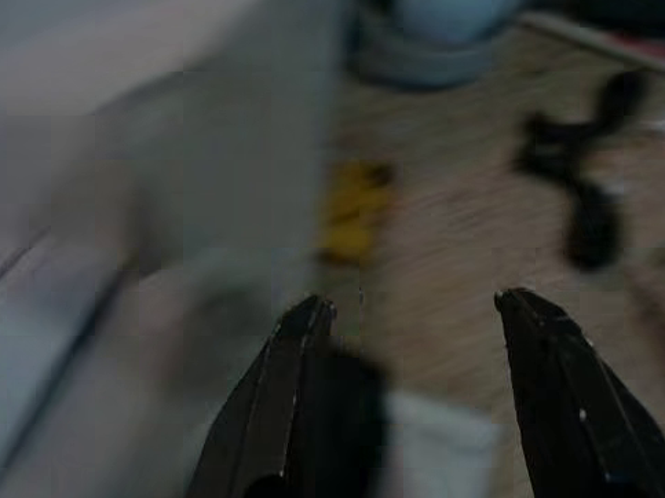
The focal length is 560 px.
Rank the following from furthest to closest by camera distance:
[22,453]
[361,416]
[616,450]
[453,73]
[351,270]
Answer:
[453,73], [351,270], [361,416], [22,453], [616,450]

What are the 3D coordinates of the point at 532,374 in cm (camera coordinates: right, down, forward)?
(3.4, 2.1, 9.5)

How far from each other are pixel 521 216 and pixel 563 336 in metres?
0.14

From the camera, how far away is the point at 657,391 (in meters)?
0.18

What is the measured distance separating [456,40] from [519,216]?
8.1cm

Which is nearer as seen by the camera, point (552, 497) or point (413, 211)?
point (552, 497)

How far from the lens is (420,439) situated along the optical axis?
178 mm

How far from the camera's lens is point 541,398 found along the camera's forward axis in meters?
0.09

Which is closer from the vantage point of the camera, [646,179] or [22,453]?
[22,453]

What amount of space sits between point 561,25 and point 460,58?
6.7cm

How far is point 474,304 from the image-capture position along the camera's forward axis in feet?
0.67

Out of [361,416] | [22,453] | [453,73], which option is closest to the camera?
[22,453]

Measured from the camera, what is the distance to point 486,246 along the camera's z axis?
0.21 meters

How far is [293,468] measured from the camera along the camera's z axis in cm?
7.4

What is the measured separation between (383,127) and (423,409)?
0.404 feet

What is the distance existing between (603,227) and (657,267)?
24 millimetres

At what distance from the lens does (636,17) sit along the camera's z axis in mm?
264

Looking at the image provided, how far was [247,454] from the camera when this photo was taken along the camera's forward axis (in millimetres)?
72

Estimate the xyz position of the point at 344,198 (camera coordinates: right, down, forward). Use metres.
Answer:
(0.005, -0.020, 0.220)

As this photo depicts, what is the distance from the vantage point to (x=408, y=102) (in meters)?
0.25

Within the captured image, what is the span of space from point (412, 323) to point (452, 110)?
0.346 feet

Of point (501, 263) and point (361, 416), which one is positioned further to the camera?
point (501, 263)

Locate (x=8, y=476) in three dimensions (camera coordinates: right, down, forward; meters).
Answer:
(-0.072, 0.051, 0.133)
